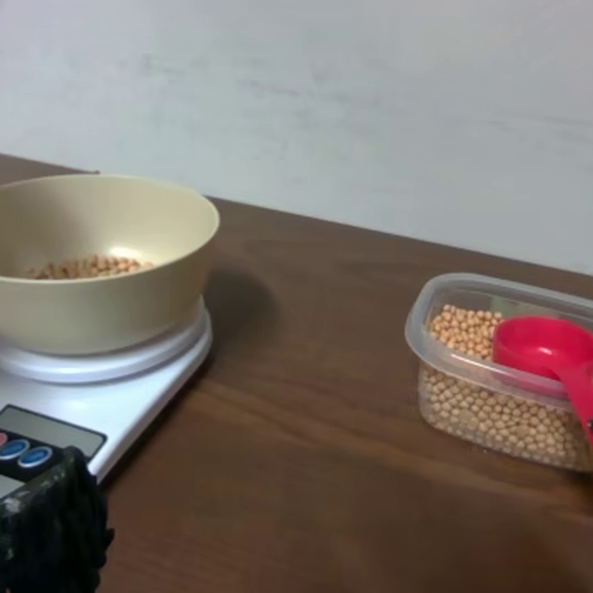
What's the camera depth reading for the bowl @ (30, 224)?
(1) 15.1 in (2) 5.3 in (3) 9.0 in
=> 1
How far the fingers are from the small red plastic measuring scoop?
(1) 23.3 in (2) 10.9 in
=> 2
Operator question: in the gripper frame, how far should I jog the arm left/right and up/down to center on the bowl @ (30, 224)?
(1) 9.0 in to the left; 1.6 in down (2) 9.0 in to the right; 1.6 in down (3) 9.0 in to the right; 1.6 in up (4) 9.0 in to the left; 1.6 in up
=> 1
